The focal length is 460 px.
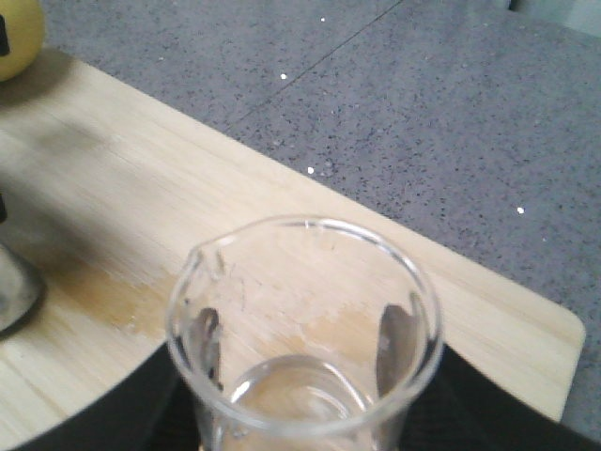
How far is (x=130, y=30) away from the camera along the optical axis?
37.0 centimetres

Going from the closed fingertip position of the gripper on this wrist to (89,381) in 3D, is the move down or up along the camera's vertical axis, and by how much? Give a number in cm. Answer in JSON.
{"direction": "down", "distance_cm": 2.6}

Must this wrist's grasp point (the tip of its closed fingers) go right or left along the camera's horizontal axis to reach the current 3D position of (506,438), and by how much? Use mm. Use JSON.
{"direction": "right", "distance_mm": 27}

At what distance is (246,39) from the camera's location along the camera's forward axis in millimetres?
371

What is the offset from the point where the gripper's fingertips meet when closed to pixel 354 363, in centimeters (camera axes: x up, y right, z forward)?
(-0.8, 1.3, 0.7)

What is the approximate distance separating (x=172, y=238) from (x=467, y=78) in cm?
25.8

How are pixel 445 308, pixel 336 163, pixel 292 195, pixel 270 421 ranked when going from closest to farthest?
pixel 270 421, pixel 445 308, pixel 292 195, pixel 336 163

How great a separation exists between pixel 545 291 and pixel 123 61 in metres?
0.311

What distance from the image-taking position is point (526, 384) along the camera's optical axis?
171mm

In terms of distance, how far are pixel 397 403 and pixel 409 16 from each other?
0.405 metres

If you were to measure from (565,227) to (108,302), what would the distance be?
9.09 inches

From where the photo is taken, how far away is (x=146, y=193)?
226mm

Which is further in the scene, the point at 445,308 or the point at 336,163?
the point at 336,163

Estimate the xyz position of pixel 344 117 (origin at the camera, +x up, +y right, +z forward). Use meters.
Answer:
(0.065, 0.027, 0.308)

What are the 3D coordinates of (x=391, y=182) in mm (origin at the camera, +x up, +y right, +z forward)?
(19, 51, 267)

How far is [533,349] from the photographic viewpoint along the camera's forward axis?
0.181m

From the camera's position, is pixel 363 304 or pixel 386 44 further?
pixel 386 44

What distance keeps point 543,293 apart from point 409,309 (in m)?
0.147

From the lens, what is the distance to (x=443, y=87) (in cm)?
34.0

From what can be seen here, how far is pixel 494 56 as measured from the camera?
375mm

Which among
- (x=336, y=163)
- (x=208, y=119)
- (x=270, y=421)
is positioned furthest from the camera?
(x=208, y=119)

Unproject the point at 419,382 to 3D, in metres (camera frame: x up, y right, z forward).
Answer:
(-0.031, 0.021, 0.085)

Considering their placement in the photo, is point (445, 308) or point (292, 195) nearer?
point (445, 308)

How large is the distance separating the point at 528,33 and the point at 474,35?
0.163 ft

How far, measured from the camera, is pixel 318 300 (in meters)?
0.116

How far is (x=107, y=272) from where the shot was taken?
0.637 feet

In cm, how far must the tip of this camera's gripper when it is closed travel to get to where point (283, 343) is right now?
1.0
